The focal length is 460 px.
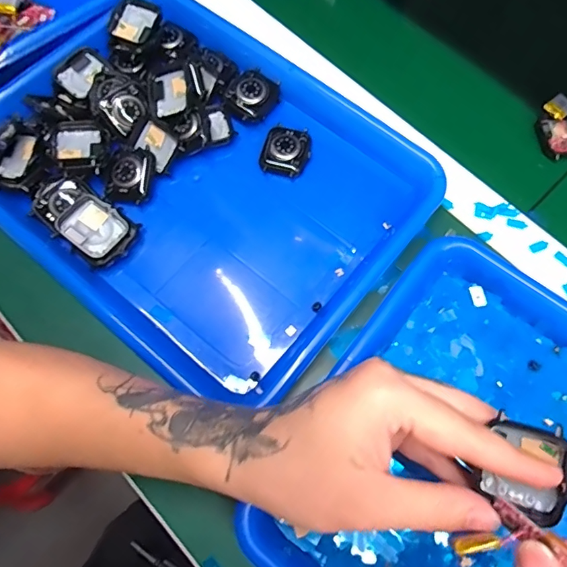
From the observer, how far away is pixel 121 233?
360 millimetres

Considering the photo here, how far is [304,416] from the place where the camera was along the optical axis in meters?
0.207

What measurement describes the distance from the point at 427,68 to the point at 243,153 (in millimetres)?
804

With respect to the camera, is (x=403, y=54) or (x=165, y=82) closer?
(x=165, y=82)

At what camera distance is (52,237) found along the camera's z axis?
0.362m

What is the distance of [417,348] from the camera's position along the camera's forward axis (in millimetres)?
322

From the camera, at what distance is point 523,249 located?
13.59 inches

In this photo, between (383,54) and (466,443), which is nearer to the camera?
(466,443)

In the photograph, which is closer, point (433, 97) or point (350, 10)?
point (350, 10)

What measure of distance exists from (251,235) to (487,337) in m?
0.191

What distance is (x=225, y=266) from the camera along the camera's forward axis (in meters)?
0.353

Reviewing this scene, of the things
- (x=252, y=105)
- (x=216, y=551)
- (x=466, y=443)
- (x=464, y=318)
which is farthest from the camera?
(x=252, y=105)

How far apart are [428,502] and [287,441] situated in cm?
6.6

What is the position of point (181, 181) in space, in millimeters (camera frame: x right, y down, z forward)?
(-80, -83, 379)

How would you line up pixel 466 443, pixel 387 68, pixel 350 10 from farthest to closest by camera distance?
pixel 387 68 → pixel 350 10 → pixel 466 443

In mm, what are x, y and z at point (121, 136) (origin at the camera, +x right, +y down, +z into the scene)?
(-129, -120, 385)

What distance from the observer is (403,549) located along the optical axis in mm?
281

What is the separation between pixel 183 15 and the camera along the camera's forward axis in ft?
1.330

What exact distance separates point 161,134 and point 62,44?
121 mm

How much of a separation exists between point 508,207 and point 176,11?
32.8cm

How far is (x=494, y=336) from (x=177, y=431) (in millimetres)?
223

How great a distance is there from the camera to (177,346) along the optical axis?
0.339 metres

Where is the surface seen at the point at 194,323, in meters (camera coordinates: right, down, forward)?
(-0.062, 0.028, 0.341)
